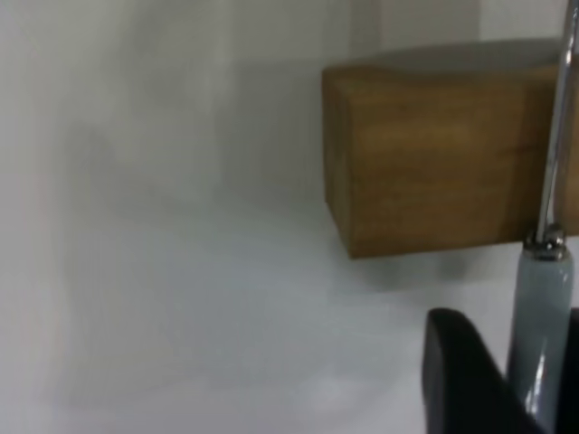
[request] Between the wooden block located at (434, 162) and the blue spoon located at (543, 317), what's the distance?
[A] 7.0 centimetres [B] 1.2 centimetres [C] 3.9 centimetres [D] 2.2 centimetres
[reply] [C]
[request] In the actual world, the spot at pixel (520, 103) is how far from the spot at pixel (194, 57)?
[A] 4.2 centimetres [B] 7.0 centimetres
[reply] [B]
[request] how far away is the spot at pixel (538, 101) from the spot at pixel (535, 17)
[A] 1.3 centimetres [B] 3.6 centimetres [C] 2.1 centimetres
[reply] [B]
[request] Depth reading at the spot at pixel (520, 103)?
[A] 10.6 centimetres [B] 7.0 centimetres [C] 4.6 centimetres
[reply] [A]
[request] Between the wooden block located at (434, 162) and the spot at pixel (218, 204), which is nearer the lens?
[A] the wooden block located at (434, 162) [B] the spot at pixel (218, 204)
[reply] [A]
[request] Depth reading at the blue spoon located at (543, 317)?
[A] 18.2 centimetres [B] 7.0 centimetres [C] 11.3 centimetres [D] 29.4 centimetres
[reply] [C]
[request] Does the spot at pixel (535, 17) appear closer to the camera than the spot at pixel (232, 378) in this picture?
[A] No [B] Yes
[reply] [B]
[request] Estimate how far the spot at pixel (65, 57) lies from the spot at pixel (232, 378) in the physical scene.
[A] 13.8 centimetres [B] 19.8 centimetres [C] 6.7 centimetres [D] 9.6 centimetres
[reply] [D]
